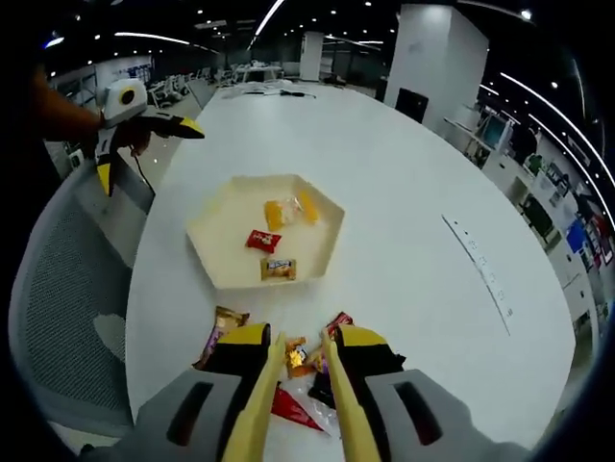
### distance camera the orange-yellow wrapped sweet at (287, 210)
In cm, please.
Close to 28.9 cm.

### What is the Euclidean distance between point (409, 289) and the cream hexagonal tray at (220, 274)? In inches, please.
About 9.8 in.

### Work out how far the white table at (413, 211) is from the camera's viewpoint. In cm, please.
35.8 cm, roughly.

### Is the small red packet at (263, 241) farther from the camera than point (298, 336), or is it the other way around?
The small red packet at (263, 241), I'd say.

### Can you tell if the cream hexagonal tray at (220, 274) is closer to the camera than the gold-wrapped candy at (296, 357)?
No.

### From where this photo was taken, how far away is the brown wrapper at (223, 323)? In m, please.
Its depth is about 0.184 m.

